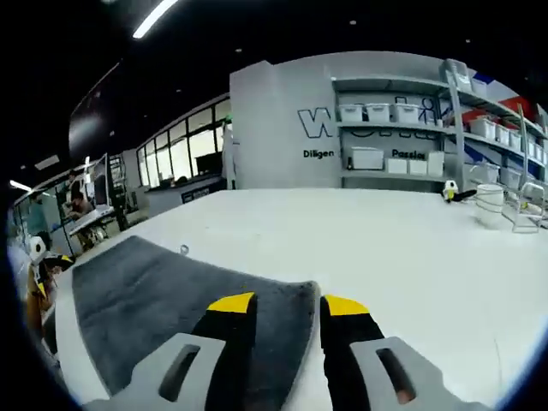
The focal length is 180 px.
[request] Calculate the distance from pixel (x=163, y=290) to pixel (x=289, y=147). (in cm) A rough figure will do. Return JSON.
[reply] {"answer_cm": 224}
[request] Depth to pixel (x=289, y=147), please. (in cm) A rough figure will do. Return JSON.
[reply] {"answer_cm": 224}
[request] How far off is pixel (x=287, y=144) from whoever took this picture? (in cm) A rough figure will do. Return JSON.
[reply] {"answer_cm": 224}
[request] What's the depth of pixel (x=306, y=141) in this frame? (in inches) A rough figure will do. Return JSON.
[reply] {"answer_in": 84}
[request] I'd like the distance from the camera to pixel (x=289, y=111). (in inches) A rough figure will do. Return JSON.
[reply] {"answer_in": 82}
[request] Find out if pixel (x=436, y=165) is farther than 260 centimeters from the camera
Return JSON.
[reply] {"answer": false}
